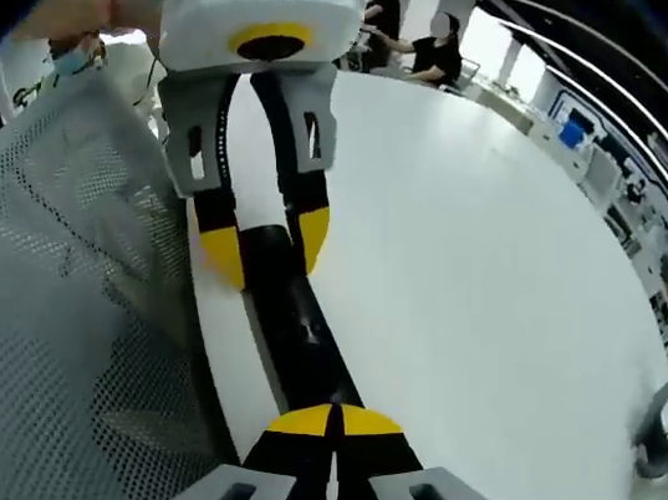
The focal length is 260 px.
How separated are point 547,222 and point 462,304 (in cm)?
31.3

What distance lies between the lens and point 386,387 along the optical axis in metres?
0.139

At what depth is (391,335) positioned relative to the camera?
0.161 m

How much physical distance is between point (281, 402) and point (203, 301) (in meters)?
0.079

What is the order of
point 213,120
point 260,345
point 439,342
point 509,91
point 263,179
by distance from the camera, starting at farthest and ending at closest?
point 509,91
point 263,179
point 439,342
point 260,345
point 213,120

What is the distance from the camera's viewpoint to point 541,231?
0.997 ft

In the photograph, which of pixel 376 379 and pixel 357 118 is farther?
pixel 357 118

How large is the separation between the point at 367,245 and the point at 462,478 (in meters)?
0.187

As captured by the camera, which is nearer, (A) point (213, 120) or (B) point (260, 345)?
(A) point (213, 120)

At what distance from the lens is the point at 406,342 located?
0.160 meters

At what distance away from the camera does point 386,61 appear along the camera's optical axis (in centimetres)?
177.2

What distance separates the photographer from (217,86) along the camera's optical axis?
0.325 ft

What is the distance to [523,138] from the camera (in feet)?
2.400

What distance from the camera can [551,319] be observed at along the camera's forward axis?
0.661 feet

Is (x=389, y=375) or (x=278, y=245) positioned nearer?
(x=389, y=375)

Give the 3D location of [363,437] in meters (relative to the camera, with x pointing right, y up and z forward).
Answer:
(0.010, -0.061, 0.070)

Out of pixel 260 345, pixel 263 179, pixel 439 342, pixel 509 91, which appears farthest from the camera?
pixel 509 91

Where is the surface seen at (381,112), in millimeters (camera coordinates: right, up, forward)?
(86, 254, 429)

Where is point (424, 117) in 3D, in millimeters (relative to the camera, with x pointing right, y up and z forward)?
(187, 280, 475)

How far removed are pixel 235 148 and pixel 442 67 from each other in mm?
1956

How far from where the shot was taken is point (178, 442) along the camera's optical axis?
90 mm

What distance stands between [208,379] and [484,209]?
0.333m

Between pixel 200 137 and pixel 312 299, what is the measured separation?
0.365 ft
